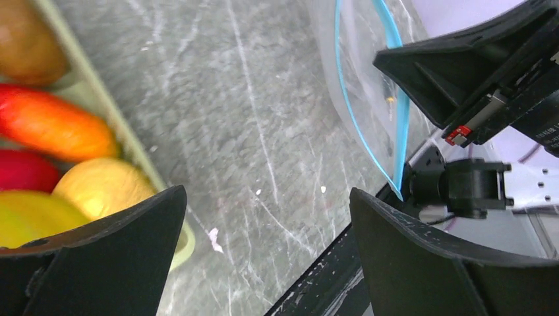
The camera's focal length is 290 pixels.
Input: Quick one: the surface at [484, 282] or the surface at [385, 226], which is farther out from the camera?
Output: surface at [385, 226]
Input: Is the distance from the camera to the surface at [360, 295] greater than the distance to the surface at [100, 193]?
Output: yes
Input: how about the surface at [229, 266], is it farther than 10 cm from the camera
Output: yes
